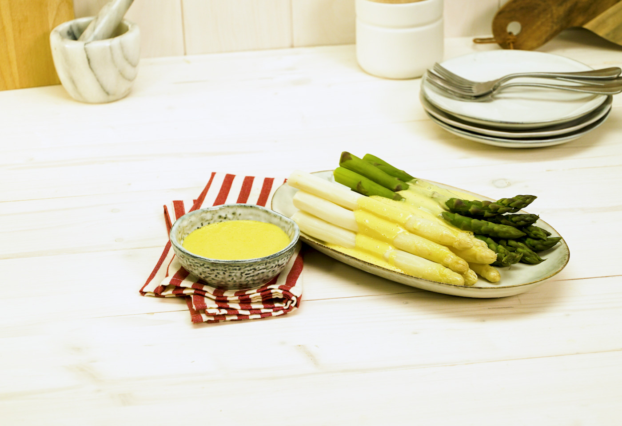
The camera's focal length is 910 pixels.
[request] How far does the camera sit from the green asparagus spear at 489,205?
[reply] The distance between the lens and the green asparagus spear at 489,205 is 36.5 inches.
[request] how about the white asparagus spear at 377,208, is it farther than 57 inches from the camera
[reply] no
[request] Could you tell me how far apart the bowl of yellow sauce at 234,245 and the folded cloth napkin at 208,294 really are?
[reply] From the bowl of yellow sauce at 234,245 to the folded cloth napkin at 208,294 it is 2.2 inches.
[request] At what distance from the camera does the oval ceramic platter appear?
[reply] From where the picture was taken, the oval ceramic platter is about 34.7 inches away.
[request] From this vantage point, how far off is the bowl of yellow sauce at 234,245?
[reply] From where the picture was taken, the bowl of yellow sauce at 234,245 is about 36.0 inches away.
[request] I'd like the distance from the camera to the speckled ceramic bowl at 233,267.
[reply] The speckled ceramic bowl at 233,267 has a depth from the camera of 34.5 inches.
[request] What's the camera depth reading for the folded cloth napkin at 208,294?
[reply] From the viewpoint of this photo, the folded cloth napkin at 208,294 is 35.5 inches away.
